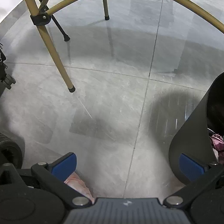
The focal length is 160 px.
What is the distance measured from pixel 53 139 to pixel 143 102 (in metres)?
0.318

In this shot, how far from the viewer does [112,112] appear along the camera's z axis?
509mm

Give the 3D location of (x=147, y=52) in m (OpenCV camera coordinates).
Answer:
(0.137, -0.234, 0.594)

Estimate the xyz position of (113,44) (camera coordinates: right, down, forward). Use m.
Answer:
(0.004, -0.281, 0.629)

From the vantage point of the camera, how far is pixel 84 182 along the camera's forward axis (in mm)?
433

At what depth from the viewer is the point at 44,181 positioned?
7.4 centimetres

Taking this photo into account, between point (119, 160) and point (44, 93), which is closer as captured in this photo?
point (119, 160)

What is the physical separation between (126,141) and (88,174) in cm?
15.0

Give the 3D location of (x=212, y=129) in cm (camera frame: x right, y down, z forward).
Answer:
(31.1, 5.3, 43.1)

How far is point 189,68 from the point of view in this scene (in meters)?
0.545

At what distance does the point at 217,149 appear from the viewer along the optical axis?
14.84 inches

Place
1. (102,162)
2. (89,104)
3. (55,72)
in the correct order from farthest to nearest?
(55,72)
(89,104)
(102,162)

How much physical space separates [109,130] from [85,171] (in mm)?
142

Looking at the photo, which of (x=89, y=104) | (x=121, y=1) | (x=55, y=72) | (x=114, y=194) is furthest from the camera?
(x=121, y=1)

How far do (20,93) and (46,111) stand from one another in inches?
7.01

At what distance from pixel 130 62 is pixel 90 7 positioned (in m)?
0.503

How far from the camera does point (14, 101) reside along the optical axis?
1.900 ft

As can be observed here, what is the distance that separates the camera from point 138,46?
0.612 metres

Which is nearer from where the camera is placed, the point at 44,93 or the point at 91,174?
the point at 91,174

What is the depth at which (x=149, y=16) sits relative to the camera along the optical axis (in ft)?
2.278

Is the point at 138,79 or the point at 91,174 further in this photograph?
the point at 138,79

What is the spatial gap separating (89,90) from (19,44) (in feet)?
1.852

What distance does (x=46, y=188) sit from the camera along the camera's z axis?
0.072 meters
